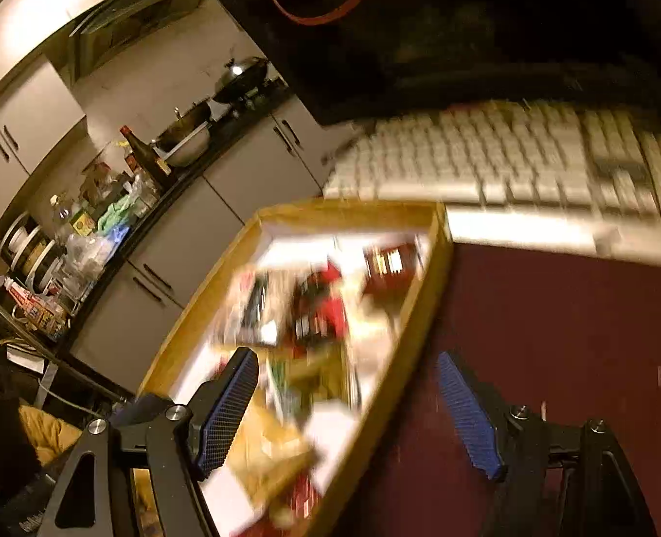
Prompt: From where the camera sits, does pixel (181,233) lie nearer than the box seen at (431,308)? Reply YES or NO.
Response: NO

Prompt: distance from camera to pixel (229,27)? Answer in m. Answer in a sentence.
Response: The depth of pixel (229,27) is 1.288 meters.

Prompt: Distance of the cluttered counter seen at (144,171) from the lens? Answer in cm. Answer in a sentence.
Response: The cluttered counter seen at (144,171) lies at roughly 85.1 centimeters from the camera.

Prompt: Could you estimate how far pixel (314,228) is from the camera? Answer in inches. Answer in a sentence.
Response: Pixel (314,228) sits 12.9 inches from the camera.

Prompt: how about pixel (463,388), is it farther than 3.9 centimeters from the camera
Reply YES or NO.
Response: YES

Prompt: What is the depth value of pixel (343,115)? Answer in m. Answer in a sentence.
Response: From the lens, pixel (343,115) is about 0.393 meters away.

